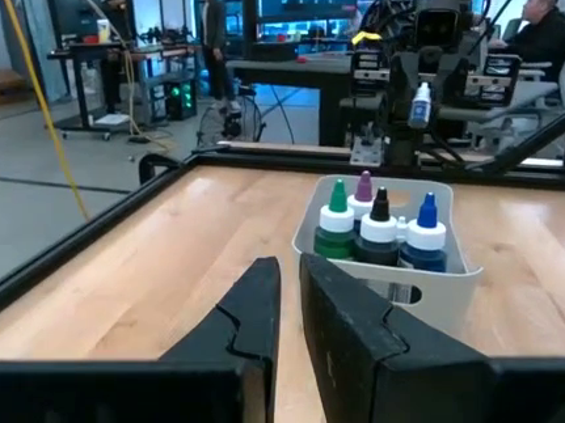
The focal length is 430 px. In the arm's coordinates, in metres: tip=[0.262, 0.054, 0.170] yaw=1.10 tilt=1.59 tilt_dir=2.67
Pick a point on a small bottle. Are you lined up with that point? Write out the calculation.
Small bottle: pixel (422, 104)
Spot straight below the gripper: below the image
Error right in the image ≈ 0.171 m
Error up in the image ≈ 0.343 m
Image right, in the arm's axes = (cos(yaw), sin(yaw)) = (cos(1.10), sin(1.10)) = (0.454, 0.891)
Image up, in the arm's axes = (-sin(yaw), cos(yaw)) = (-0.891, 0.454)
Move = error right * image right + error up * image up = 0.171 * (0.454, 0.891) + 0.343 * (-0.891, 0.454) = (-0.228, 0.308) m
Target = tip + move = (0.262, 0.054) + (-0.228, 0.308) = (0.034, 0.362) m
Distance to move = sqrt((-0.228)^2 + 0.308^2) = 0.383 m
Lined up (within 0.02 m)? 0.383 >= 0.02, so no
